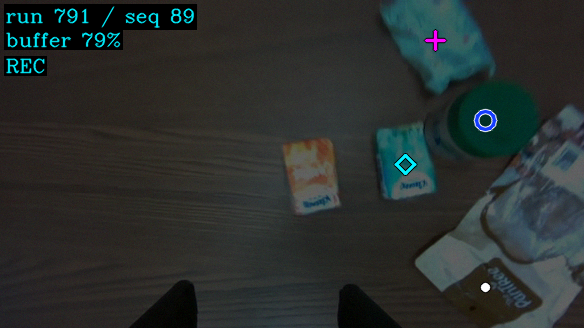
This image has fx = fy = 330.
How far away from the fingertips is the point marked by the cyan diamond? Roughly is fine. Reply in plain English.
About 0.28 metres straight-line.
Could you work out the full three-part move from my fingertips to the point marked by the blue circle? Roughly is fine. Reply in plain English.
0.18 metres to the right, 0.00 metres up and 0.20 metres forward from the fingertips.
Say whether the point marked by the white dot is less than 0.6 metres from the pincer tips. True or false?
true
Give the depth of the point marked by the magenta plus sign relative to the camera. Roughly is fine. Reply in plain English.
I'd say 0.33 metres.
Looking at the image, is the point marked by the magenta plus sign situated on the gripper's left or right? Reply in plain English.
From what I can see, right.
